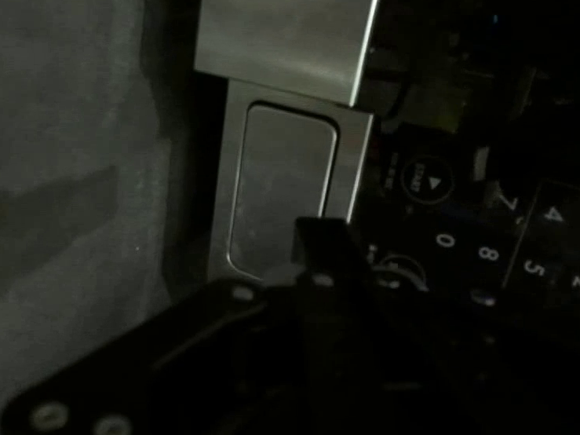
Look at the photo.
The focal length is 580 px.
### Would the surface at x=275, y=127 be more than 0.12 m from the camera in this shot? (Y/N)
Y.

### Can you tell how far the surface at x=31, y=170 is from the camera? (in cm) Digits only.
15.3

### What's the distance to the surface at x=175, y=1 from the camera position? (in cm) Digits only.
18.3

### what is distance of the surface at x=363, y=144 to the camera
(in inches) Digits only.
7.3

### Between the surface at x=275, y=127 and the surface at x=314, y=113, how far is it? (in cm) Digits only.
1.4

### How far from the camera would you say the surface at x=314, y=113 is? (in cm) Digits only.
18.7

